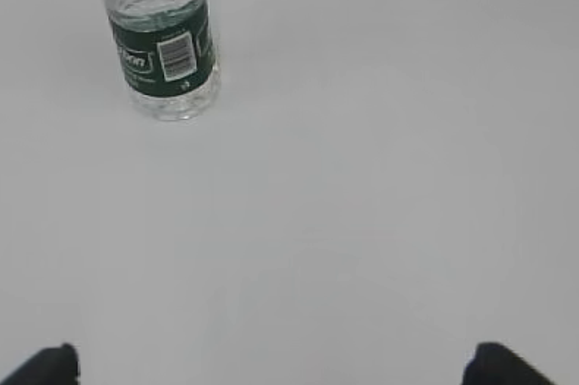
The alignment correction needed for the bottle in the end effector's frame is 5.4 cm to the left and 0.8 cm up.
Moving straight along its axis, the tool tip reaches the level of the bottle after 31.3 cm.
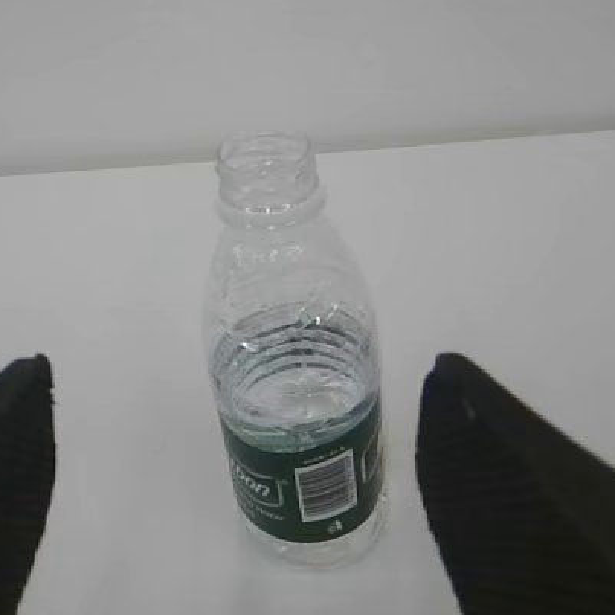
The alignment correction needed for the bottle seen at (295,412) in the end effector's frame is 2.2 cm to the right and 8.2 cm down.
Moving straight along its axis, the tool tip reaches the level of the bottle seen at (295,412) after 9.4 cm.
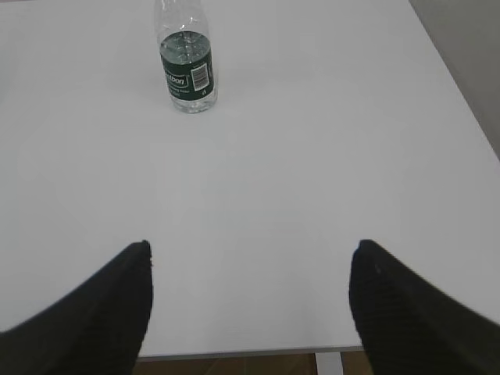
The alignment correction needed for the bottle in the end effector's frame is 6.1 cm to the left and 1.2 cm up.
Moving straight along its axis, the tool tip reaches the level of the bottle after 33.6 cm.
